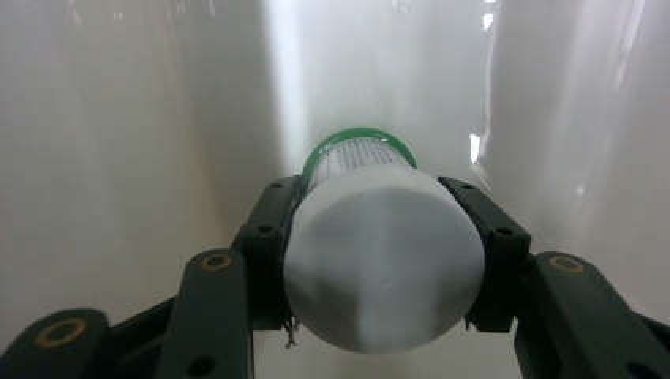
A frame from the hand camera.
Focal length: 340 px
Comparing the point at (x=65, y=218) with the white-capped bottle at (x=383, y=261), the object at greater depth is the point at (x=65, y=218).
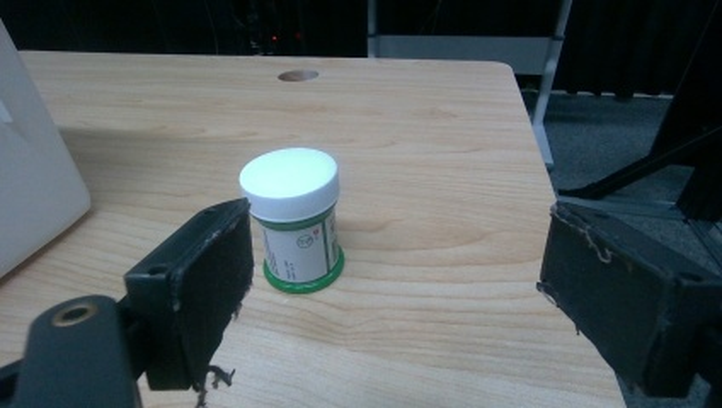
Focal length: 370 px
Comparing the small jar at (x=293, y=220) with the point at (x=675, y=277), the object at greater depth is the small jar at (x=293, y=220).
